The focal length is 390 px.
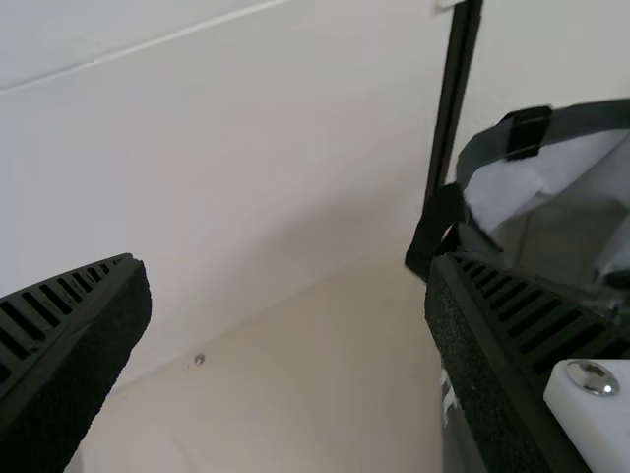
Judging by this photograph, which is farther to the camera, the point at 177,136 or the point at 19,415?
the point at 177,136

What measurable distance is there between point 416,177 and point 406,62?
0.629 ft

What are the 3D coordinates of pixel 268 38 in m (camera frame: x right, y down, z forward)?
(-0.039, -0.159, 0.317)

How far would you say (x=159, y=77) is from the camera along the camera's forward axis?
0.295 meters

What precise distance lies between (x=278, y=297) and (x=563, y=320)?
1.714 ft

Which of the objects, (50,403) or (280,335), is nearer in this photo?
(50,403)

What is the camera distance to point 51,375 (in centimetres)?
6.9

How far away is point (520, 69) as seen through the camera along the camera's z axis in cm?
51.3

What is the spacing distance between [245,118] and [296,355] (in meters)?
0.336

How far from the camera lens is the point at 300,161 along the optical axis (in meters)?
0.426

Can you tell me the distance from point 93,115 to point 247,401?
38.8 centimetres

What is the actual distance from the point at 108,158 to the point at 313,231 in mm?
272

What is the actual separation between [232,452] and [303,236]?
0.927ft

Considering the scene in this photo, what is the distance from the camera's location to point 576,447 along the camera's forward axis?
58 mm

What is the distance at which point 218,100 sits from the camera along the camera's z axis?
0.330 meters

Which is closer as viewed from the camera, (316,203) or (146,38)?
(146,38)

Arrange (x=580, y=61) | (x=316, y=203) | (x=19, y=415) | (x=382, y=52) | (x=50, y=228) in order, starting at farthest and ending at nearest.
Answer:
1. (x=580, y=61)
2. (x=316, y=203)
3. (x=382, y=52)
4. (x=50, y=228)
5. (x=19, y=415)

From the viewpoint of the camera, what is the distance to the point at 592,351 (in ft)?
0.237

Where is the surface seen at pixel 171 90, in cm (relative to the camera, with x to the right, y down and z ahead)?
(-11.5, -11.2, 30.6)

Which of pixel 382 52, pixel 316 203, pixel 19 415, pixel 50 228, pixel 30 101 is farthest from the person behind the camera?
pixel 316 203

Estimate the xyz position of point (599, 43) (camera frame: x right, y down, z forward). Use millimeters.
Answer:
(429, -281, 573)

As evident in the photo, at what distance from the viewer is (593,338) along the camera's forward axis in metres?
0.076

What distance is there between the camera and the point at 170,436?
485 mm
